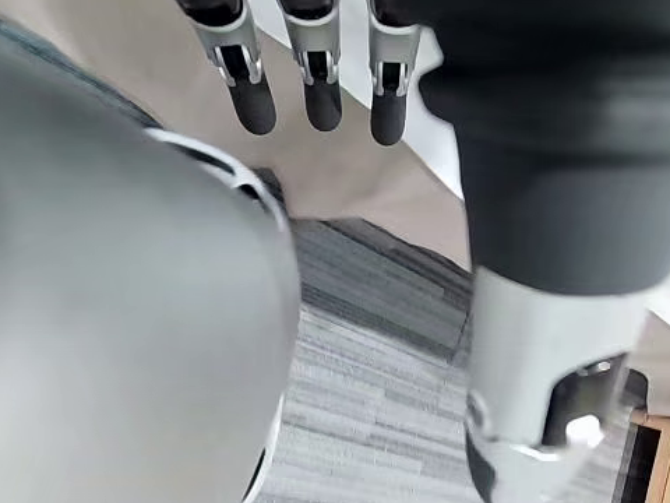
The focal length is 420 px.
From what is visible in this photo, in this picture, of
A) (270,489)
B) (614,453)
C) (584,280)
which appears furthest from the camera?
(614,453)

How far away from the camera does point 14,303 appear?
10.7 centimetres

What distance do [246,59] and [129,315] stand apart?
0.296 ft

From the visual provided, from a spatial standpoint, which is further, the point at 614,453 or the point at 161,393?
the point at 614,453

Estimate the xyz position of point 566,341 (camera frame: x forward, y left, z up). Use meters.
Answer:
(0.063, -0.035, -0.014)

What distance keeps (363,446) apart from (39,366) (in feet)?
2.664

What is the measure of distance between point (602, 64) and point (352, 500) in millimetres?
928

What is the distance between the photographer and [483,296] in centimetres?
6.9

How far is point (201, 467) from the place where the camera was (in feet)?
0.486

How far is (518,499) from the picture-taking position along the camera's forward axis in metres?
0.083

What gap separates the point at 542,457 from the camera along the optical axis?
0.075 m

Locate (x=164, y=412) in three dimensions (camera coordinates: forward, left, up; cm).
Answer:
(13.3, 5.3, -5.1)

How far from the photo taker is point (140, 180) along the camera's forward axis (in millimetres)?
143

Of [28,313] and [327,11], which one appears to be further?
[327,11]

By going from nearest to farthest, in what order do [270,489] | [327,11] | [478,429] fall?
1. [478,429]
2. [327,11]
3. [270,489]

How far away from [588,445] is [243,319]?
0.402 ft

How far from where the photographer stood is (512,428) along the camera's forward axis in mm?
74

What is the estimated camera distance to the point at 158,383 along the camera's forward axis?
0.132m

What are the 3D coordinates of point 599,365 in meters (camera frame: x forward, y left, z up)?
(0.064, -0.042, -0.018)

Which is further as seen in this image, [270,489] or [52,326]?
[270,489]

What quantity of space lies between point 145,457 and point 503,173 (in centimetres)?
13.0

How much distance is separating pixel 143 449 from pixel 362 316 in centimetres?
70.0

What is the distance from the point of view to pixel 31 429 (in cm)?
10.5
